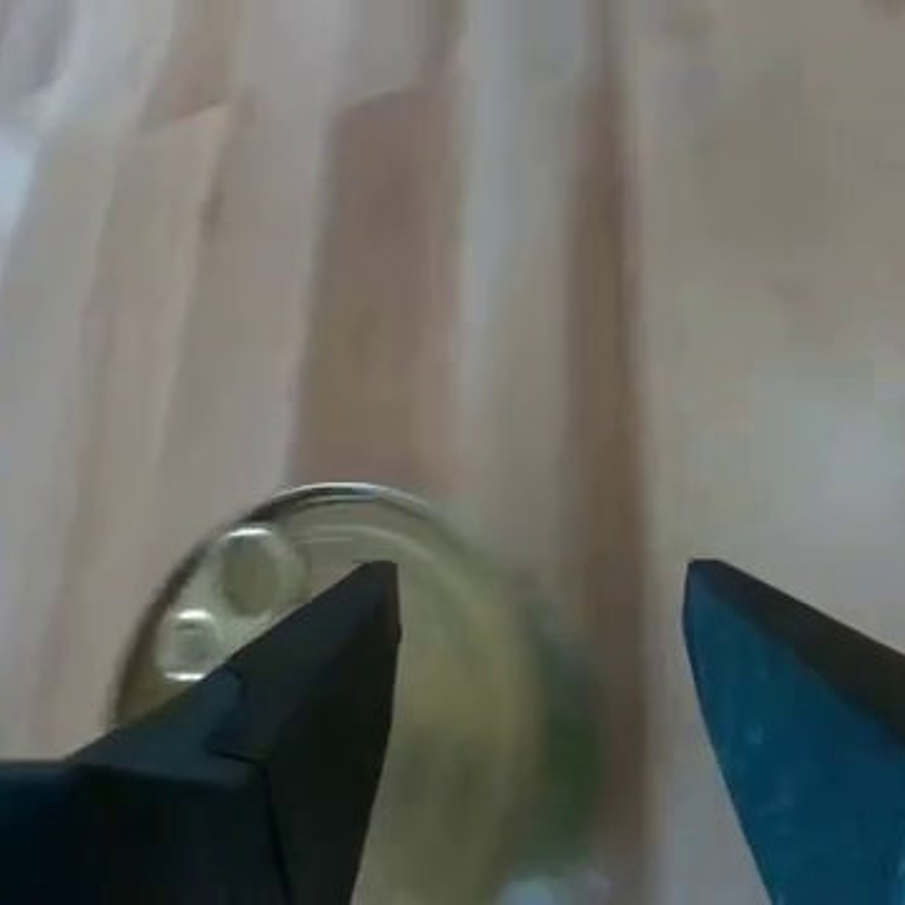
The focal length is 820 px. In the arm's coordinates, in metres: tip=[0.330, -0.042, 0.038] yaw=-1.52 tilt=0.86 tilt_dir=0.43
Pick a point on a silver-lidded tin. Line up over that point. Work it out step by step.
Silver-lidded tin: at (481, 813)
Spot straight below the gripper: (639, 665)
Error right in the image ≈ -0.029 m
Error up in the image ≈ -0.025 m
Image right, in the arm's axes = (cos(yaw), sin(yaw)) = (cos(-1.52), sin(-1.52)) = (0.051, -0.999)
Image up, in the arm's axes = (-sin(yaw), cos(yaw)) = (0.999, 0.051)
Move = error right × image right + error up × image up = -0.029 × (0.051, -0.999) + (-0.025) × (0.999, 0.051) = (-0.026, 0.028) m
Goal = tip + move = (0.330, -0.042) + (-0.026, 0.028) = (0.304, -0.014) m
Length of the move = √((-0.026)² + 0.028²) = 0.038 m
Lined up before the move (within 0.02 m)? 0.038 ≥ 0.02, so no
